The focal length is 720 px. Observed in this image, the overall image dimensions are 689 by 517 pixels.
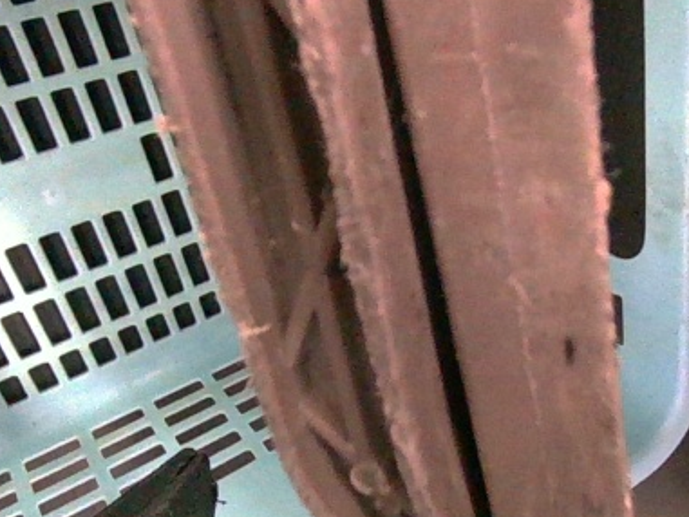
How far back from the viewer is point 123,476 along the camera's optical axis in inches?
12.37

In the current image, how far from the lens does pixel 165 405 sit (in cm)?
34.8

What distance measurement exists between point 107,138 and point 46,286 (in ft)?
0.22

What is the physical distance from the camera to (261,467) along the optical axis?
313mm

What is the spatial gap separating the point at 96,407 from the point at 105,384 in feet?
0.04

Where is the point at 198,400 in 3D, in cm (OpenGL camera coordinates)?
(-6.9, -6.8, -35.0)

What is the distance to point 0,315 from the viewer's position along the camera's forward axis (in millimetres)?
313

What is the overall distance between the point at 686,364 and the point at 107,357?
0.823 feet

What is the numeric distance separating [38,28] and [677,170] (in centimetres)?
24.4

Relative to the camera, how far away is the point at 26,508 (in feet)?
1.01

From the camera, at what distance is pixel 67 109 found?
12.15 inches

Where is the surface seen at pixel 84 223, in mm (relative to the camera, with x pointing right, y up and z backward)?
(-108, 14, -320)

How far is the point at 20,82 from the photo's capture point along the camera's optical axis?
299 mm

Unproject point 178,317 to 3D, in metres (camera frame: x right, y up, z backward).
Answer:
(-0.077, -0.028, -0.351)

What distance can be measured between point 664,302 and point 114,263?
0.760 feet

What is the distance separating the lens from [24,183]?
306 mm

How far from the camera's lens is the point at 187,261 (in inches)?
13.60
